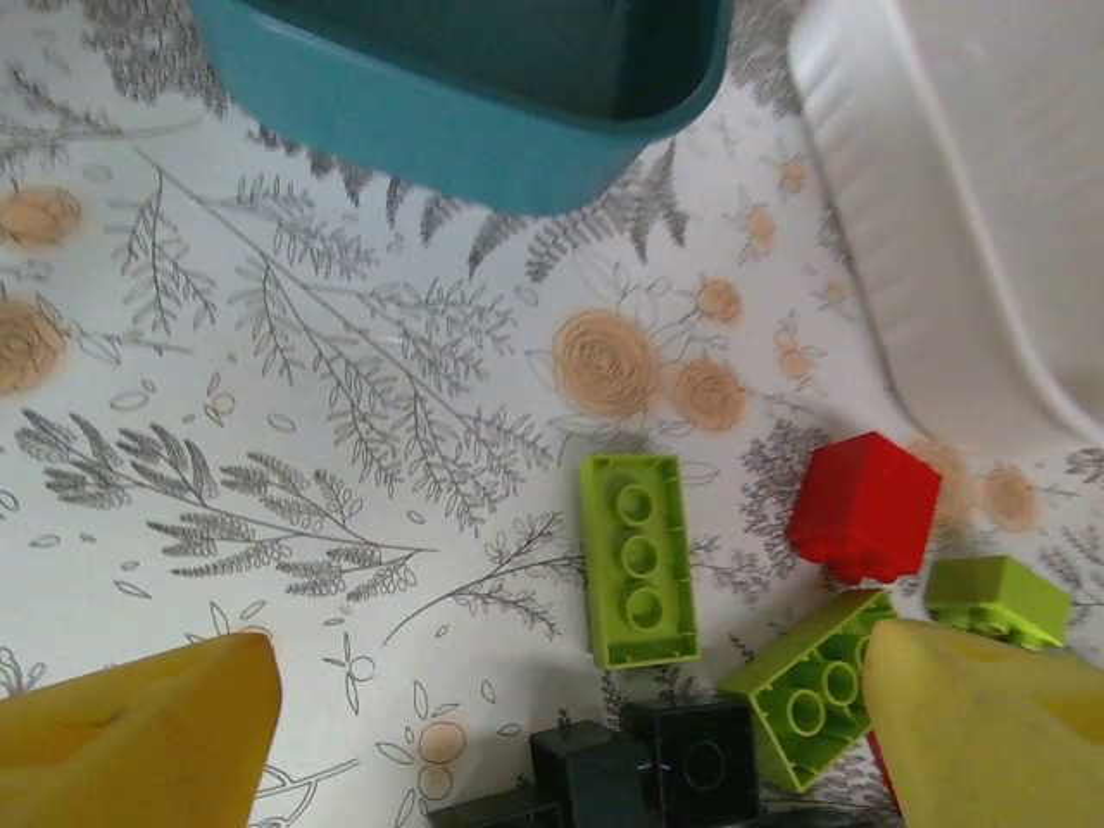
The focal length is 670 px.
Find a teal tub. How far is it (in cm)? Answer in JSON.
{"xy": [504, 104], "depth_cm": 16.9}
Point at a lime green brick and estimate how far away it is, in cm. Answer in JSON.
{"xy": [802, 685], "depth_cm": 21.0}
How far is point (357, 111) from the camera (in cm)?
18.6
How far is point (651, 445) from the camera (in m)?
0.23
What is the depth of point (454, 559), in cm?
20.1
